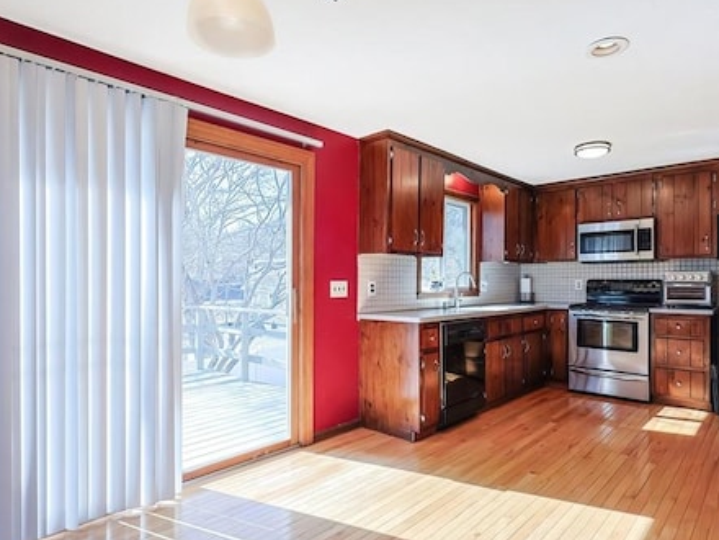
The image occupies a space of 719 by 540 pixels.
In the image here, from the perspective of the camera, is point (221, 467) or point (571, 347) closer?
point (221, 467)

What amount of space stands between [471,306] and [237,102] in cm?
316

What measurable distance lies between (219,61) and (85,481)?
7.36 ft

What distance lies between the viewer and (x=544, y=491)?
2.74m

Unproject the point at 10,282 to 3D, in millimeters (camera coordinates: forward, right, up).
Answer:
(2318, -1532, -56)

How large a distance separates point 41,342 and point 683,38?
3322mm

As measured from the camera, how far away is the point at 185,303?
10.1 feet

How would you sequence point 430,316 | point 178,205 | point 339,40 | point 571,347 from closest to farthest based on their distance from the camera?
point 339,40 → point 178,205 → point 430,316 → point 571,347

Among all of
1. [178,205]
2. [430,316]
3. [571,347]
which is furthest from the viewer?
[571,347]

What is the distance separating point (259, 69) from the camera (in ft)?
9.10

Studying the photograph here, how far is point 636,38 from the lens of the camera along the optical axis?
86.9 inches

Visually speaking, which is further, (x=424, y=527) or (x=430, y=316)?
(x=430, y=316)

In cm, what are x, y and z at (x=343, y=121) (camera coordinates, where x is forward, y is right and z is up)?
(364, -10, 109)

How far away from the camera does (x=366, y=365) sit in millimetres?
4013

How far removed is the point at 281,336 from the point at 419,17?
233cm

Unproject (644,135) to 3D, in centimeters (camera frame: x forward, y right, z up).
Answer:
(368, 226, 107)

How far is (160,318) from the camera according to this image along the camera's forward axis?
9.16 feet

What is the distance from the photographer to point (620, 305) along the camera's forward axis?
4.99 metres

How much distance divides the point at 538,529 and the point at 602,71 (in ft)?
7.96

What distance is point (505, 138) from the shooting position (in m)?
3.91

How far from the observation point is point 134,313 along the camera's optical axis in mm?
2695

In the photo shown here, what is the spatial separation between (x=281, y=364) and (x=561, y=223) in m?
3.74

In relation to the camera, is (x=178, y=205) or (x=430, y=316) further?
(x=430, y=316)
